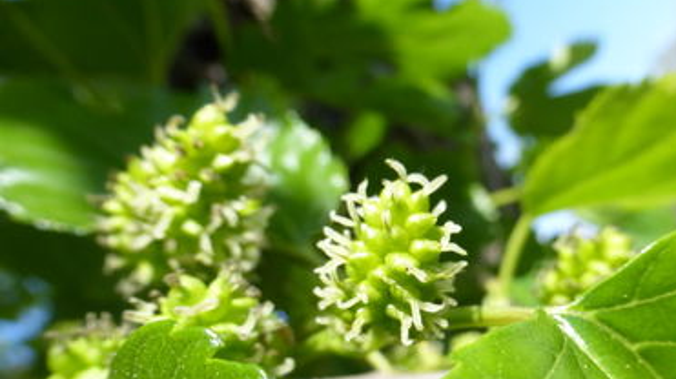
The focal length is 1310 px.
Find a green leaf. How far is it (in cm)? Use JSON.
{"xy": [301, 181], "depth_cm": 14.1}
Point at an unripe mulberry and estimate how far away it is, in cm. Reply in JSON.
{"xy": [186, 201], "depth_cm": 10.7}
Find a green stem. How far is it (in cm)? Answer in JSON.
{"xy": [512, 257], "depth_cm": 13.7}
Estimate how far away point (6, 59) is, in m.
0.18
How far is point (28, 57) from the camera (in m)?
0.18
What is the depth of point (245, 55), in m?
0.17
